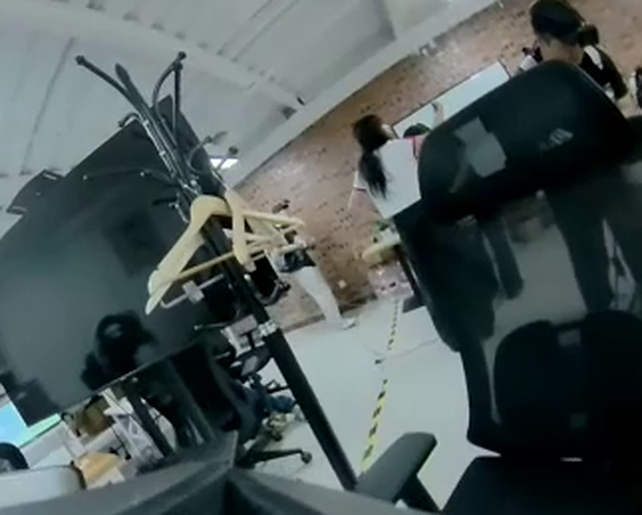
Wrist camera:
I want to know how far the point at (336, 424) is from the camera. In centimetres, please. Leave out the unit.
179
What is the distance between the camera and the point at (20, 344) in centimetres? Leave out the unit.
71
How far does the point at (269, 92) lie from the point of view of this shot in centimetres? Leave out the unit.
322
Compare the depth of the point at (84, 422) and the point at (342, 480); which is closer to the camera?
point at (342, 480)
